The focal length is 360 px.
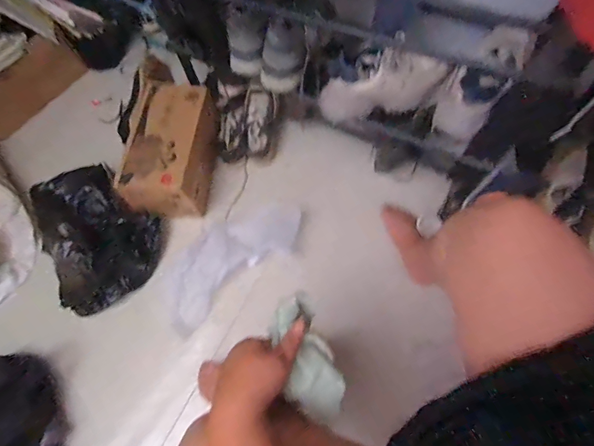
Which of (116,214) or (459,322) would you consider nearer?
(459,322)

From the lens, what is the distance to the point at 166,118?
0.848 m

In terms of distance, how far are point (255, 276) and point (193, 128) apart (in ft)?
1.309

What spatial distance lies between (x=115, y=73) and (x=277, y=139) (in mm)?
620

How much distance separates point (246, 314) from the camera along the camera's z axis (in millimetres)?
862

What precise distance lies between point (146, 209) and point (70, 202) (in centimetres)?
17.2

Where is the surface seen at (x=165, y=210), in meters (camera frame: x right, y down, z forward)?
(-0.338, -0.031, 0.920)

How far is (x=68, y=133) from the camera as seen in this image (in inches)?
42.23

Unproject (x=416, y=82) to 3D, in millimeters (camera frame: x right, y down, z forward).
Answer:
(219, -258, 658)

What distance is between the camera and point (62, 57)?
1.097 m

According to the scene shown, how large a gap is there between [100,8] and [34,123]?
400mm

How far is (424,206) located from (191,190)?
1.976 ft

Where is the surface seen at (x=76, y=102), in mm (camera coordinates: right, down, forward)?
(-674, -369, 1095)

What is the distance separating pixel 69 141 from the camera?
105.8 cm

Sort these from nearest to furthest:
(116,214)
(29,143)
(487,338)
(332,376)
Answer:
(332,376) < (487,338) < (116,214) < (29,143)

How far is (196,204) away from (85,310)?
36.7 cm

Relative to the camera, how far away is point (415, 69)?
0.644 meters

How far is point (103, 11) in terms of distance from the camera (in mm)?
1090

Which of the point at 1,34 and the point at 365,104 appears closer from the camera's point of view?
the point at 365,104

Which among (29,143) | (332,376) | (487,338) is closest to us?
(332,376)

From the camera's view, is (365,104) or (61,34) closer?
(365,104)

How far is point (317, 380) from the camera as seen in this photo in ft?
1.353

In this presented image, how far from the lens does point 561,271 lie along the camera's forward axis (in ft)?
2.100
